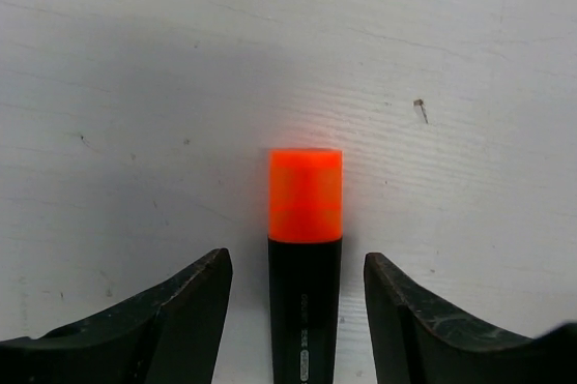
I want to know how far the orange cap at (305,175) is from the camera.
0.142 m

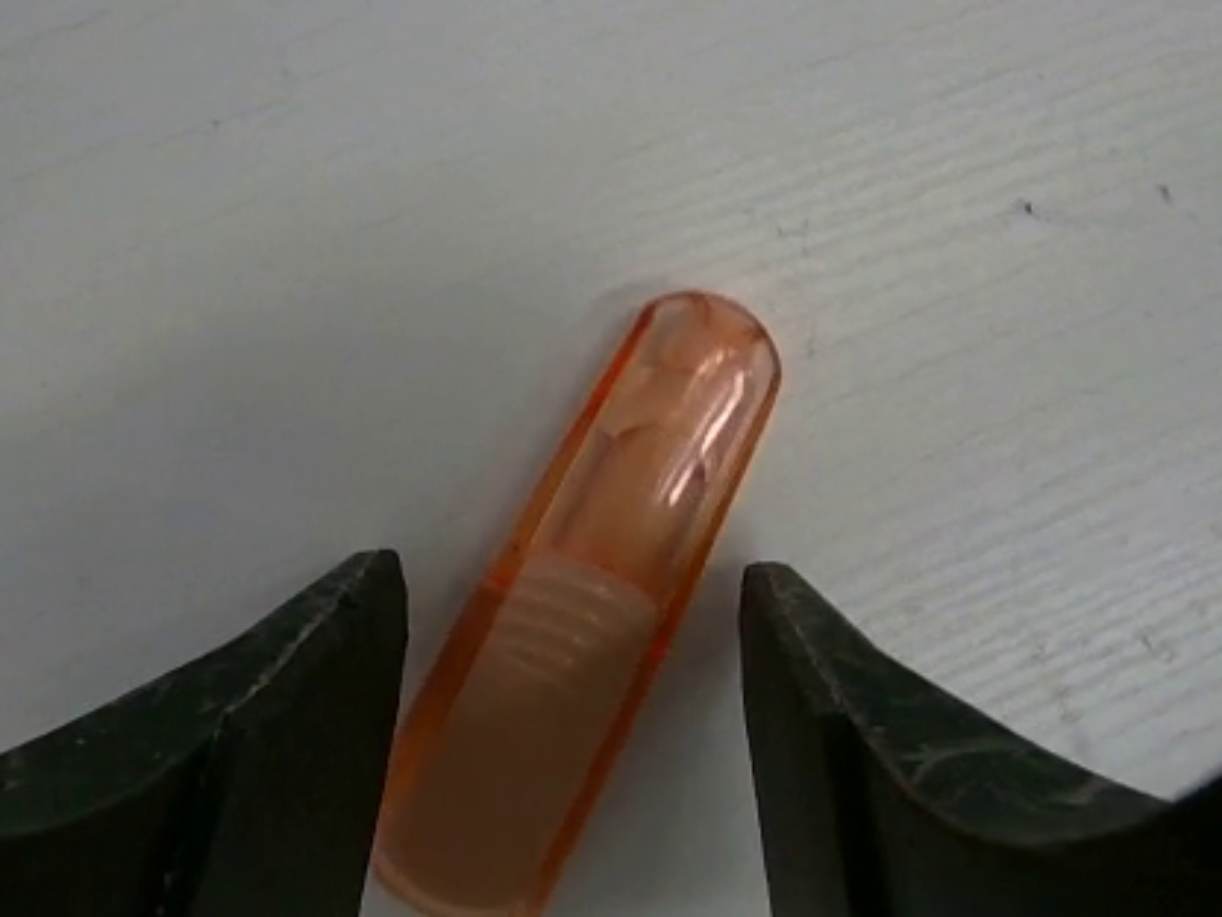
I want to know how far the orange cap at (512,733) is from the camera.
0.143 m

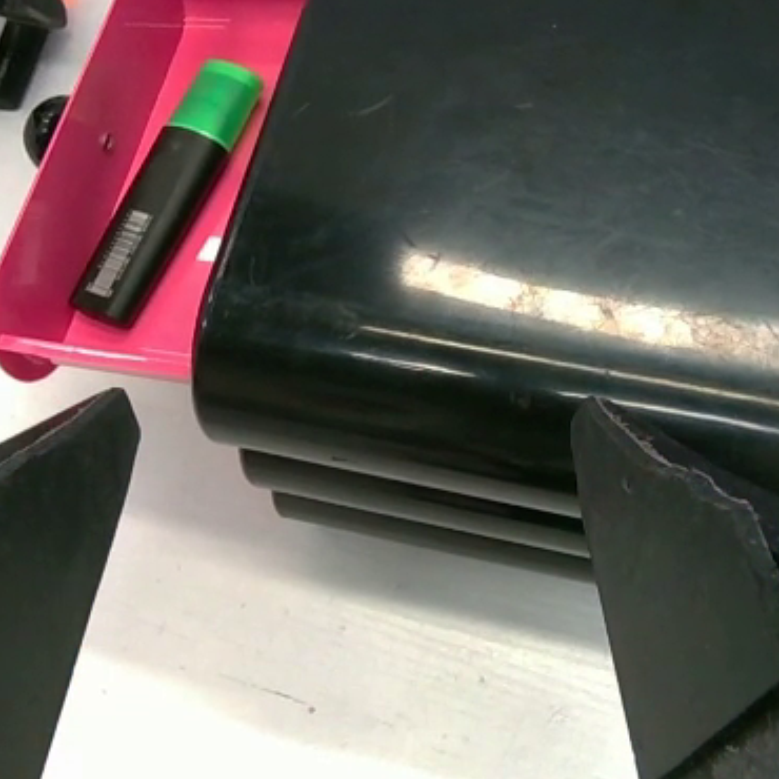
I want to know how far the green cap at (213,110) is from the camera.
0.298 m

